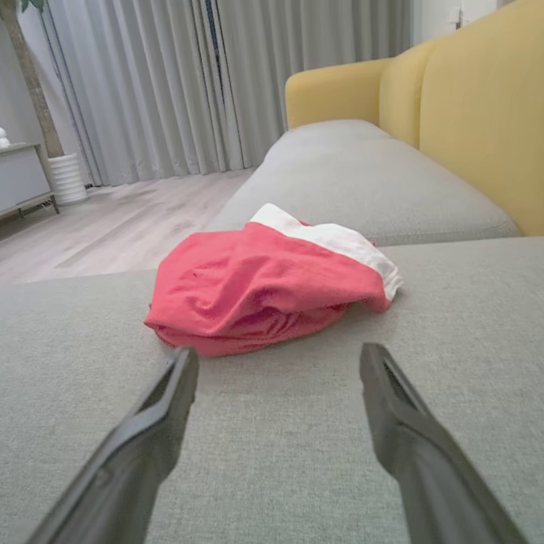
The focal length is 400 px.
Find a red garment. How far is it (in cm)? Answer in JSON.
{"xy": [259, 283], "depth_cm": 25.1}
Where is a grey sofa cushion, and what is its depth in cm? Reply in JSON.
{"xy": [400, 208], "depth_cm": 66.5}
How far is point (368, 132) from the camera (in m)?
1.751
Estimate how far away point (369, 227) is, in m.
0.636
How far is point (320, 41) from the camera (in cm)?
313.1
